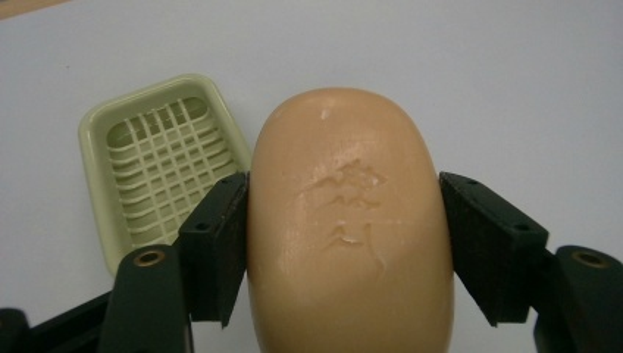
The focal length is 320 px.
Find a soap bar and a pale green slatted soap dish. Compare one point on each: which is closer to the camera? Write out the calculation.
Soap bar: pixel (348, 259), depth ≈ 7.3 cm
Pale green slatted soap dish: pixel (163, 143), depth ≈ 19.9 cm
Compare the depths: 7.3 < 19.9
Closer: soap bar
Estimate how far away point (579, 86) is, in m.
0.243
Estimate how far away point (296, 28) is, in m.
0.273
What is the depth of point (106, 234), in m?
0.155
